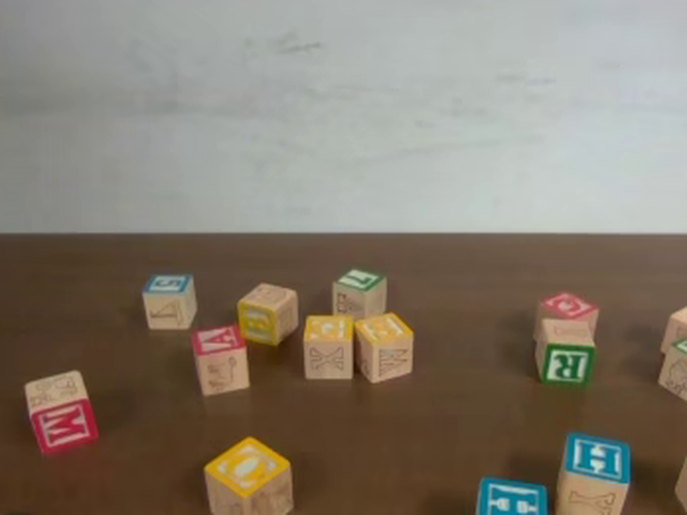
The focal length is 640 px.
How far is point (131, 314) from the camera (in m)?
0.488
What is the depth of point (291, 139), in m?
0.580
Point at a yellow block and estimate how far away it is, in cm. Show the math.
Position in the image: (251, 464)
Opposite edges: (224, 482), (271, 450)
Size in pixels = sqrt((271 - 224)^2 + (482 - 450)^2) = 57 px
True size: about 2.7 cm
Depth = focal length * true size / size in pixels = 640 * 2.7 / 57 = 30.3 cm
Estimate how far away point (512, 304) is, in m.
0.508
